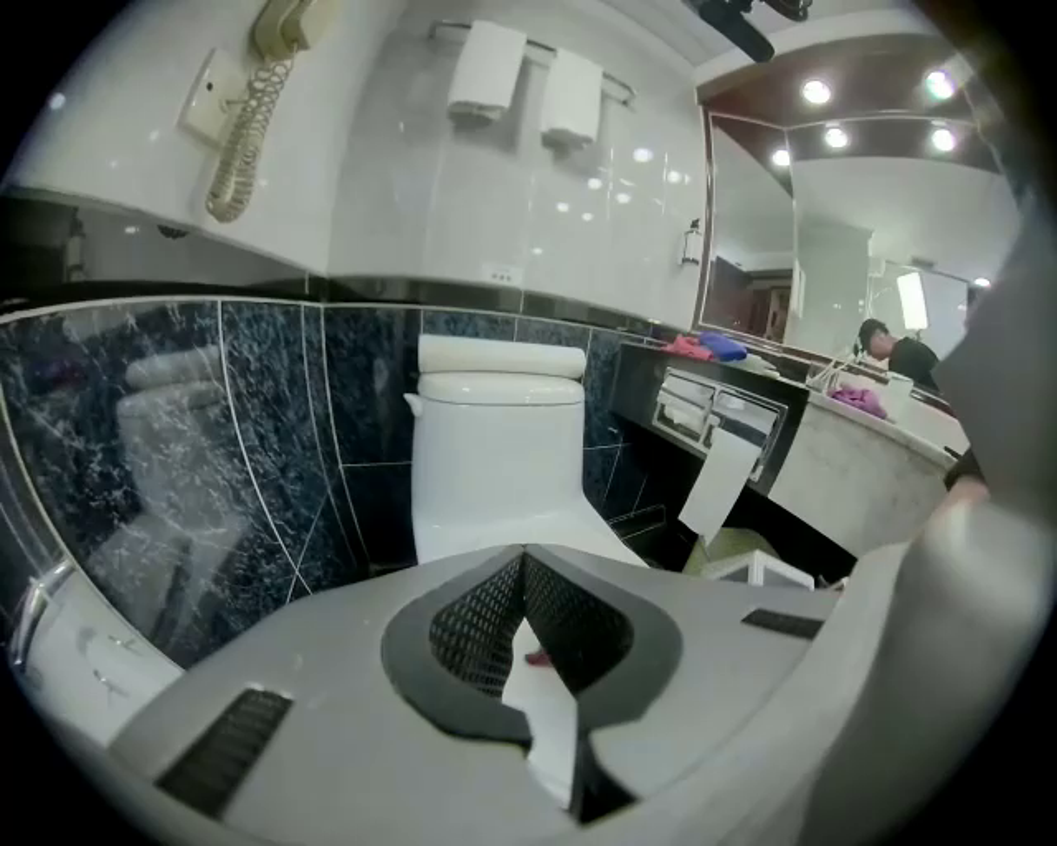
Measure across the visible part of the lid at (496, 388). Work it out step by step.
Real size ≈ 33.8 cm
Opposite edges: (418, 386), (582, 392)
Size in the image = √((582 − 418)² + (392 − 386)²) = 164 px
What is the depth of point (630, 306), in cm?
70.4
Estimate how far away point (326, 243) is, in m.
0.379
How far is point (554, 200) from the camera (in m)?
0.511
